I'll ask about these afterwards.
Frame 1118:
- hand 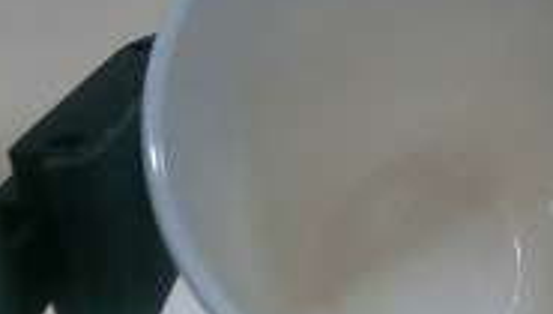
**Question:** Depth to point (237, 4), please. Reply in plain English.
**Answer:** It's 9.3 centimeters away.

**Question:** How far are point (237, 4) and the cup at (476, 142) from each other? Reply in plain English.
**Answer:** approx 6.2 centimeters

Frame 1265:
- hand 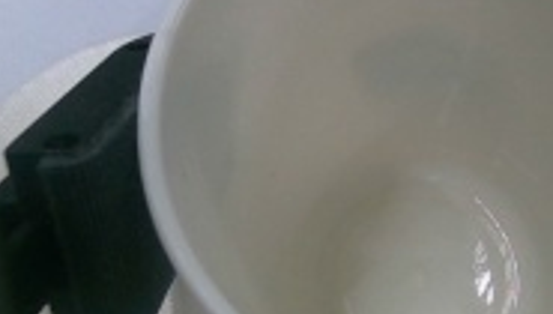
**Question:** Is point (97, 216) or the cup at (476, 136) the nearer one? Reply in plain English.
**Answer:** Point (97, 216) is nearer the lens.

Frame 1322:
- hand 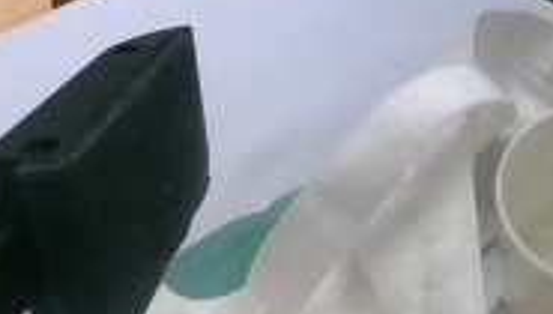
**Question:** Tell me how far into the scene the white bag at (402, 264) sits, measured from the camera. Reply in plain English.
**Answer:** I'd say 21.9 centimeters.

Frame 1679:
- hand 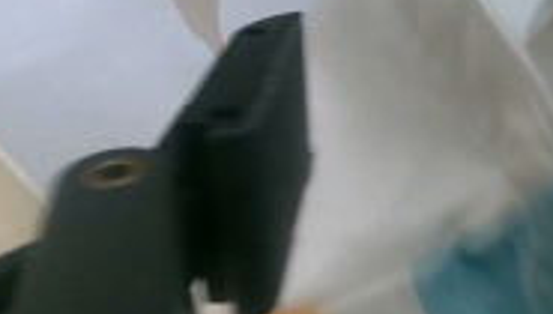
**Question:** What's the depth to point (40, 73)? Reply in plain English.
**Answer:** Somewhere near 34.3 centimeters.

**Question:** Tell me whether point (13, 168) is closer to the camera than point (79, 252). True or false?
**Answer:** False.

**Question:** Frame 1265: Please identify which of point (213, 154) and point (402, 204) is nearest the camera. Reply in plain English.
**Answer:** I'd say point (213, 154).

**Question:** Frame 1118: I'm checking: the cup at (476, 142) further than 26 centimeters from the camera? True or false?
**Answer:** False.

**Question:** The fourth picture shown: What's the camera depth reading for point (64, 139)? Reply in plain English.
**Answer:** Estimated at 32.2 centimeters.

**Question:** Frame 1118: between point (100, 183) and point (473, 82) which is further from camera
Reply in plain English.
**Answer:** Point (473, 82) is further.

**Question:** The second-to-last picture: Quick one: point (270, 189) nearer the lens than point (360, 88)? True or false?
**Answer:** True.

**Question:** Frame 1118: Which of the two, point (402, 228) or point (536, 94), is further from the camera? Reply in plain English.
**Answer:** Point (402, 228) sits farther back.

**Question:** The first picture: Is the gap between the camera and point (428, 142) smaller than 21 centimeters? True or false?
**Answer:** True.

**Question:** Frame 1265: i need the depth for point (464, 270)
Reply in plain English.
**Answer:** Somewhere near 13.0 centimeters.

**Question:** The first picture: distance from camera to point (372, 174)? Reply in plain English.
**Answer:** About 13.7 centimeters from the camera.

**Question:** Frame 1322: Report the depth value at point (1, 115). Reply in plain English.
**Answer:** The depth is 37.3 centimeters.

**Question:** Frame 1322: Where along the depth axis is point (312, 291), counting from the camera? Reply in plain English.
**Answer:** Somewhere near 23.0 centimeters.

